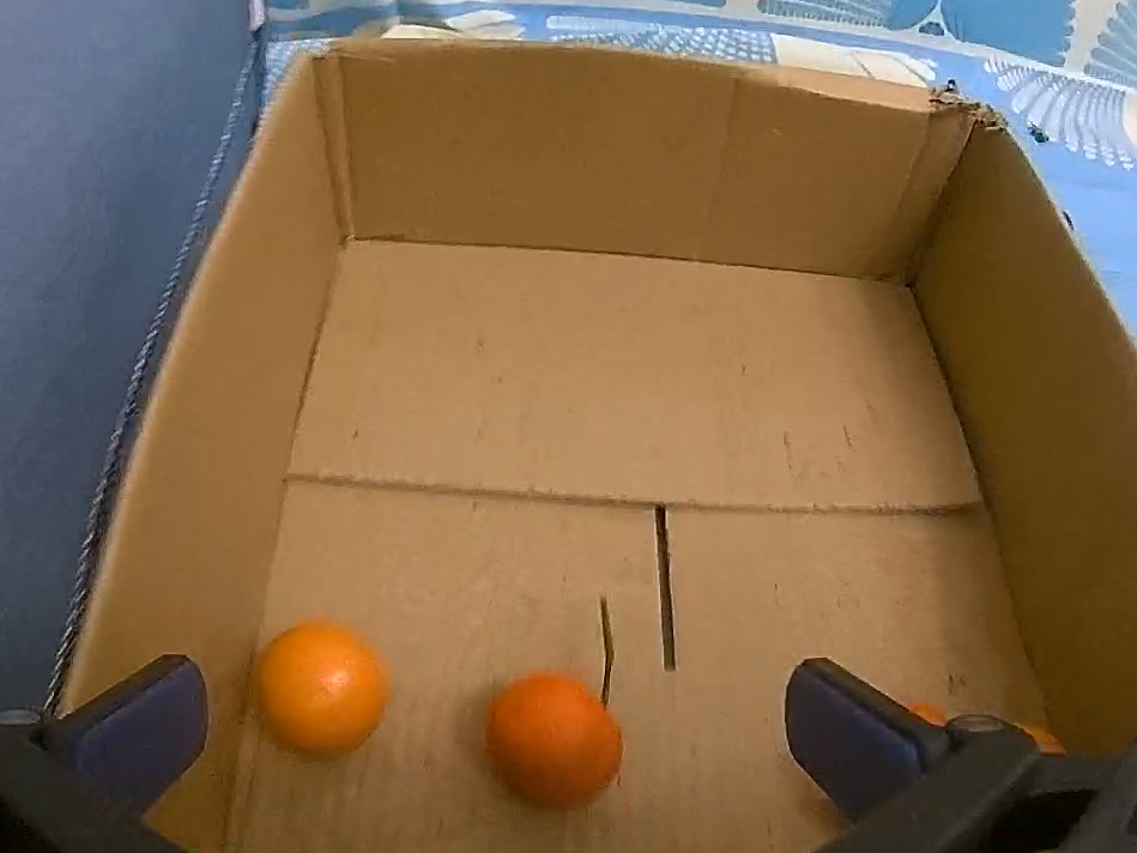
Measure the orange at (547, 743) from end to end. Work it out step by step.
Actual size ≈ 3.4 cm
Edge pixels: (506, 783), (596, 699)
Size in pixels = √((596 - 506)² + (783 - 699)²) = 123 px
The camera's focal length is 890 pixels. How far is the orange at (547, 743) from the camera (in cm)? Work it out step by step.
Distance from the camera = focal length × actual size / size in pixels = 890 × 3.4 / 123 = 24.6 cm
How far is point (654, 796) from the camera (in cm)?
25.2
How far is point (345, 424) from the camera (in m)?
0.33
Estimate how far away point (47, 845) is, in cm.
6.8
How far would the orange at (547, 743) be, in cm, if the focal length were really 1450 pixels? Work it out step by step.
Distance from the camera = focal length × actual size / size in pixels = 1450 × 3.4 / 123 = 40.1 cm
